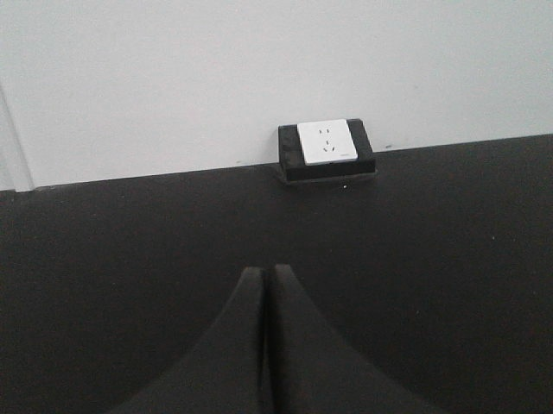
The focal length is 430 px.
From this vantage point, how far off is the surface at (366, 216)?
0.563m

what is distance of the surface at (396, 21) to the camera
0.683m

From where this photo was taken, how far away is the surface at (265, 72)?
0.696m

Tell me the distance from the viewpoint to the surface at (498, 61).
0.732m

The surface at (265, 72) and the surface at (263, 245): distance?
0.319m

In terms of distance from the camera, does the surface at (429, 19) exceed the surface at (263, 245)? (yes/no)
Yes

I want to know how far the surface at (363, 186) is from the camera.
0.649m

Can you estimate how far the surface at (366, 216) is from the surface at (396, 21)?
0.335m

